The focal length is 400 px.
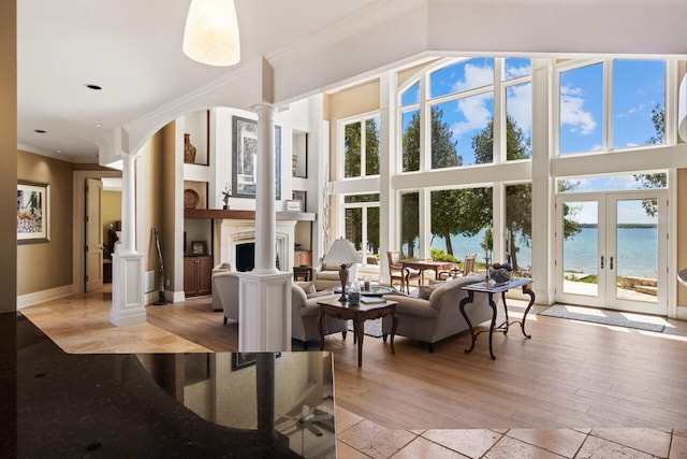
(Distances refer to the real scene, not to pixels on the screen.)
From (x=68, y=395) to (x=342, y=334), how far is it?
4.19m

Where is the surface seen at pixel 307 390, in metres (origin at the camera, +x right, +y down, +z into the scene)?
(-0.09, 0.40, 1.00)

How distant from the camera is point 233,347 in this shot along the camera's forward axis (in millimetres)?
4586

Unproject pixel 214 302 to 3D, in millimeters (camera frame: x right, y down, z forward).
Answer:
(-2104, 1187, 6473)

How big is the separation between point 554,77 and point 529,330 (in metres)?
4.67

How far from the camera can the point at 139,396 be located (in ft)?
3.06

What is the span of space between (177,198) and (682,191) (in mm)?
8152

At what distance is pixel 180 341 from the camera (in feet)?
15.7

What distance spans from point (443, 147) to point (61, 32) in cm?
746

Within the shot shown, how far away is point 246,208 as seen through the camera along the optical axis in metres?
8.73

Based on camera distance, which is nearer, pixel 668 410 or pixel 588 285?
pixel 668 410

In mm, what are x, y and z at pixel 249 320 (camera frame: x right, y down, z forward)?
(-809, 786, 3428)

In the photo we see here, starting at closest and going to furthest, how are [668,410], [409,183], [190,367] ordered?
[190,367] < [668,410] < [409,183]

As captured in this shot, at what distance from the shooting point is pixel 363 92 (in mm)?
10758

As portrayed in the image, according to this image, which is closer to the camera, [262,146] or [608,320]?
[262,146]

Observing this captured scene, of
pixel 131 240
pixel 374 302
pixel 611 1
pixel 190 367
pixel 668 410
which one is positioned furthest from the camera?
pixel 131 240

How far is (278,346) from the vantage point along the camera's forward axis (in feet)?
11.2

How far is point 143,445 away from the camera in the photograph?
27.2 inches

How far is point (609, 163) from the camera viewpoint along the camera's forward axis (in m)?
6.54

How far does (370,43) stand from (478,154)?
632 cm

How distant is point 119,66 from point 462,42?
2.74 m

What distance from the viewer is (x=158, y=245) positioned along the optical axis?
7133 millimetres

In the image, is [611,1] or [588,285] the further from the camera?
[588,285]
